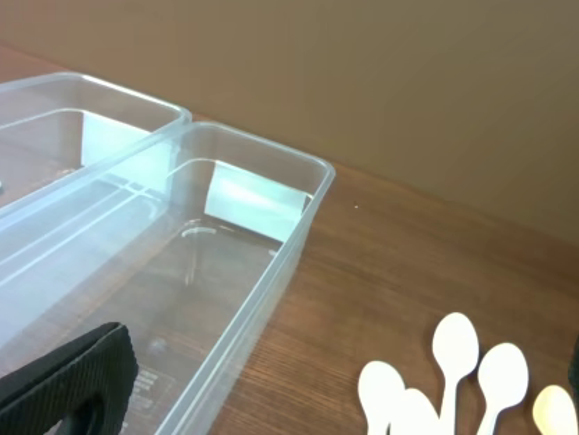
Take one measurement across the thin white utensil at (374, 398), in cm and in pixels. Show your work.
Physical span ≈ 3.0 cm
Edge pixels: (359, 398), (401, 398)
Apparent span = 401 − 359 = 42 px
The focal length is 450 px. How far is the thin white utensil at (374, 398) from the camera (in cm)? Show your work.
Distance = focal length × physical span ÷ apparent span = 450 × 3.0 ÷ 42 = 32.1 cm
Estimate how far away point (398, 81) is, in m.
0.58
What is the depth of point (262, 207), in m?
0.41
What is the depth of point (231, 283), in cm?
36.9
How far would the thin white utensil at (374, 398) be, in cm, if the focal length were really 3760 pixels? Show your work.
Distance = focal length × physical span ÷ apparent span = 3760 × 3.0 ÷ 42 = 268.6 cm
